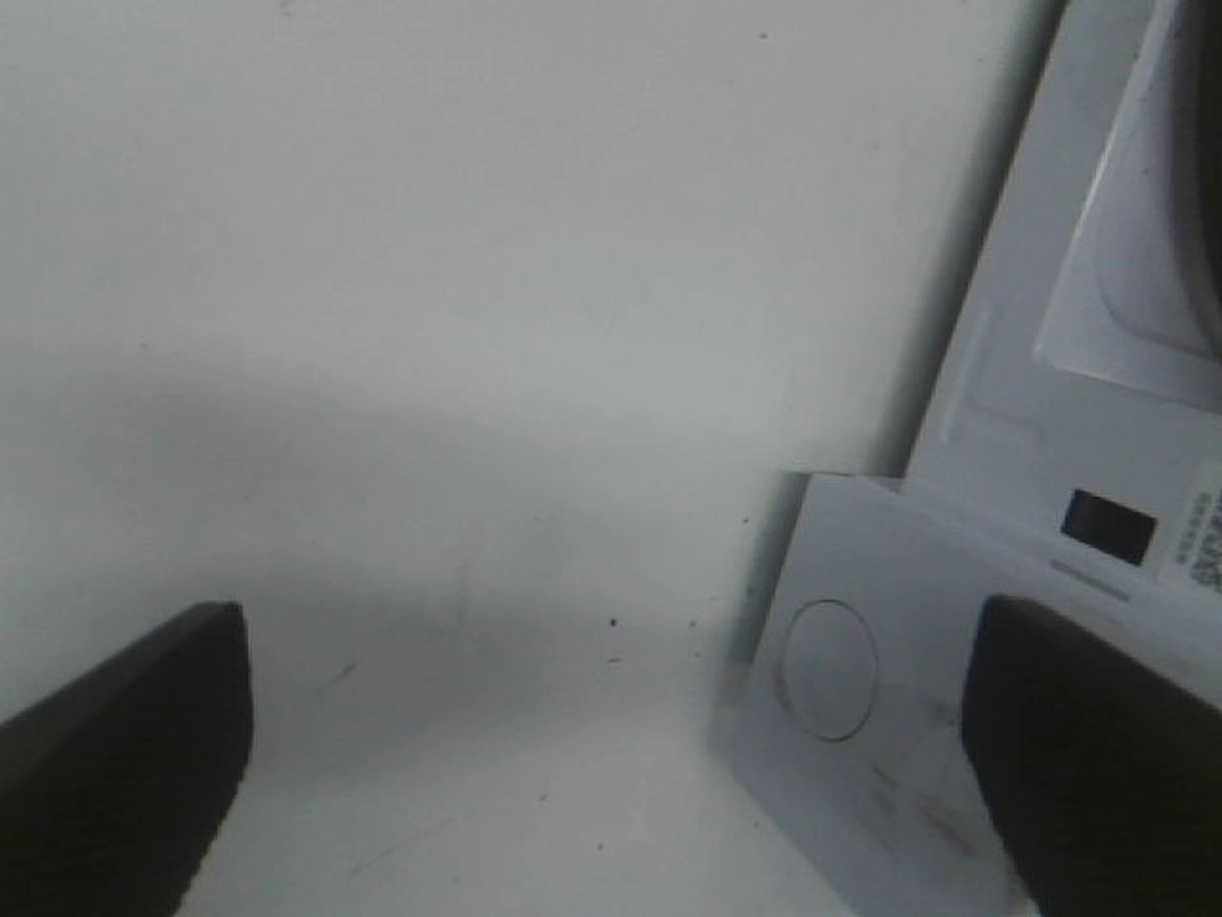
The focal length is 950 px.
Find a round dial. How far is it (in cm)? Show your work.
Position in the image: (833, 669)
Edge pixels: (819, 738), (835, 600)
Size in pixels = √((835 − 819)² + (738 − 600)²) = 139 px
Real size ≈ 3.7 cm
Distance = focal length × real size / size in pixels = 950 × 3.7 / 139 = 25.3 cm
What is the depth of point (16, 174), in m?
0.190
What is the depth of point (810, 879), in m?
0.349
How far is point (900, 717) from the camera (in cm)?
23.4
